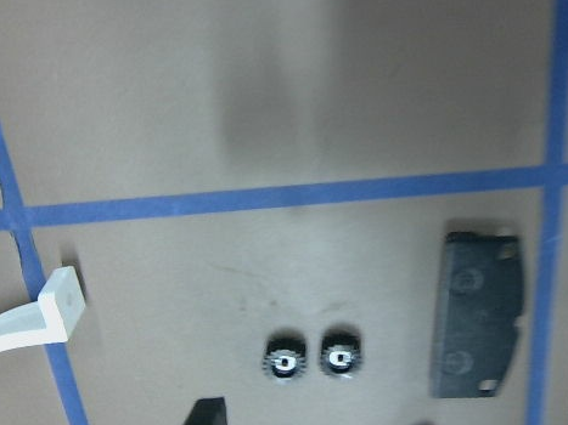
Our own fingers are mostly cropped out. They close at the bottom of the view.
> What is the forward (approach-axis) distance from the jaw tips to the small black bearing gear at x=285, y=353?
11.7 cm.
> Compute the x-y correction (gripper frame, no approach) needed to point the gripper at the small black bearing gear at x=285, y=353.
Left 4.7 cm, then down 3.0 cm.
